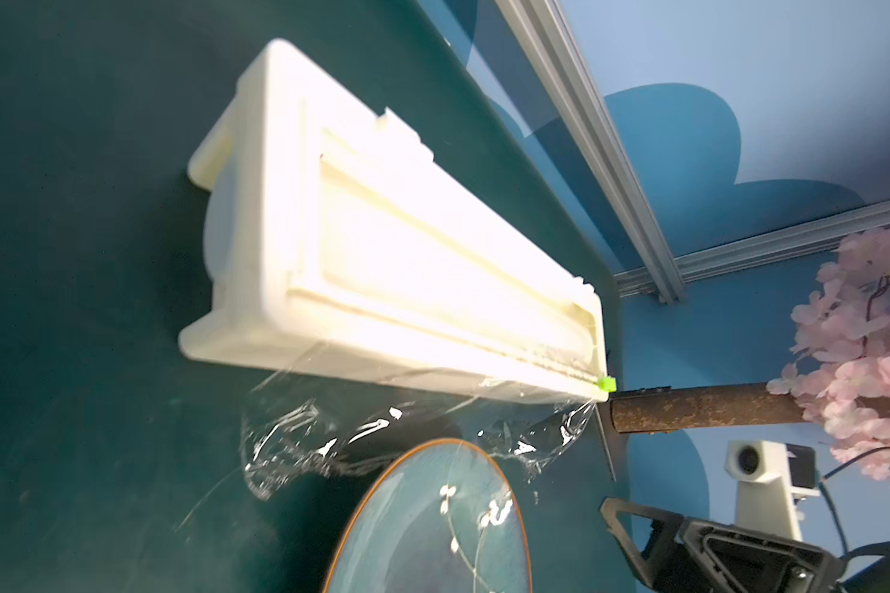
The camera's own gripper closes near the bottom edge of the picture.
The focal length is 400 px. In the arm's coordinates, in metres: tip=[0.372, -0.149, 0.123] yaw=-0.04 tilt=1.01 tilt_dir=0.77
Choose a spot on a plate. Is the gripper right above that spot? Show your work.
Plate: pixel (421, 575)
Where the gripper would land: (200, 524)
Offset right in the picture ≈ 0.135 m
Offset up in the picture ≈ -0.046 m
Picture right, in the arm's axes = (cos(yaw), sin(yaw)) = (cos(-0.04), sin(-0.04)) = (0.999, -0.040)
Picture up, in the arm's axes = (-sin(yaw), cos(yaw)) = (0.040, 0.999)
Move = offset right · picture right + offset up · picture up = 0.135 · (0.999, -0.040) + (-0.046) · (0.040, 0.999) = (0.133, -0.051) m
Target = tip + move = (0.372, -0.149) + (0.133, -0.051) = (0.505, -0.200) m
Length of the move = √(0.133² + (-0.051)²) = 0.142 m
Lined up (within 0.02 m)? 0.142 ≥ 0.02, so no
